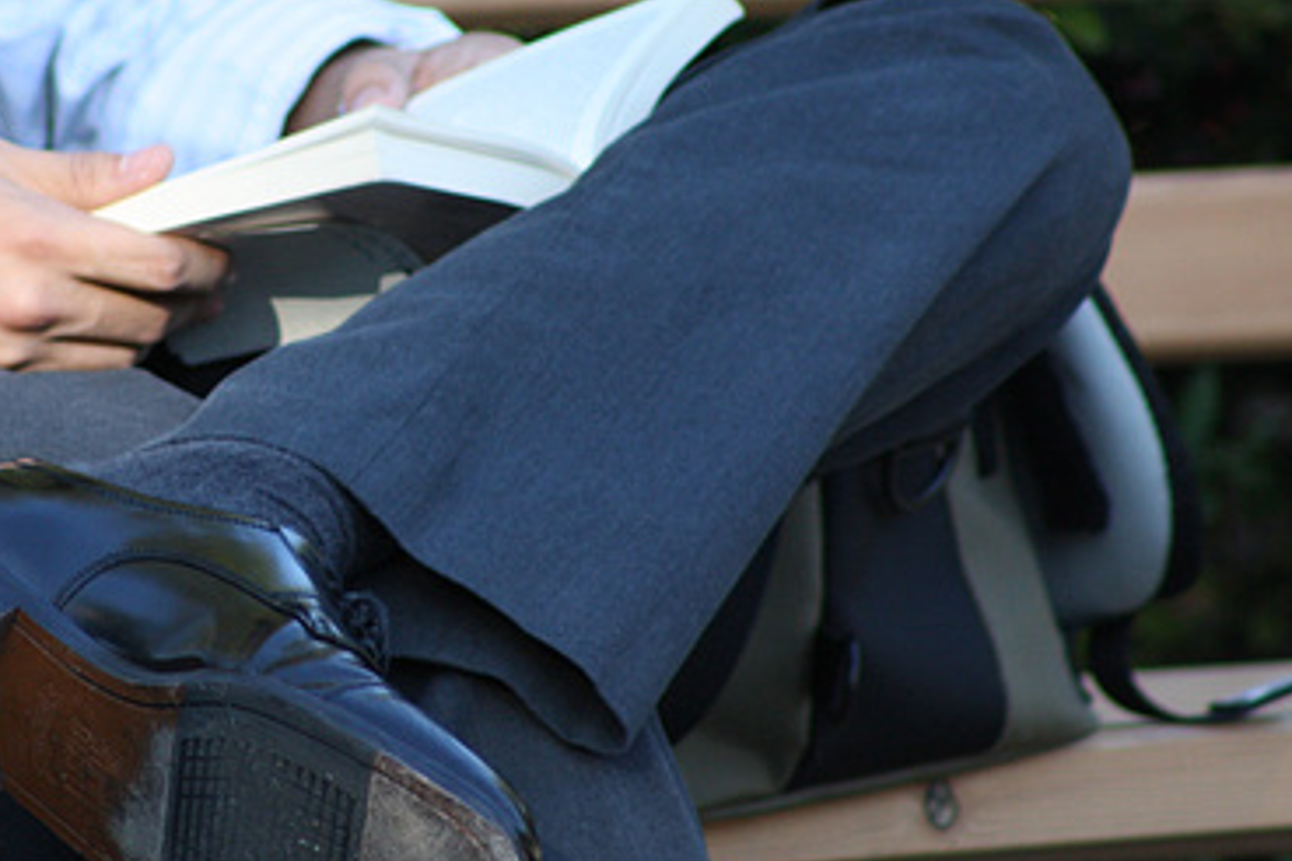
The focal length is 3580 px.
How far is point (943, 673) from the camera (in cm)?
148.2
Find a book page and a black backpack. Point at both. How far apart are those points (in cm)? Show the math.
Book page: pixel (586, 75), depth ≈ 142.4 cm
Black backpack: pixel (957, 593), depth ≈ 150.2 cm
Difference across the image ≈ 26.9 cm
Depth difference = 150.2 − 142.4 = 7.8 cm
Total distance = √(difference across the image² + depth difference²) = √(26.9² + 7.8²) = 28.0 cm
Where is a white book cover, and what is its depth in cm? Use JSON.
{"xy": [418, 166], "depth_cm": 131.4}
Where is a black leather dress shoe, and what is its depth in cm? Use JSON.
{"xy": [173, 722], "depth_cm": 111.6}
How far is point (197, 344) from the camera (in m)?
1.48
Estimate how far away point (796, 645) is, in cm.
146.2
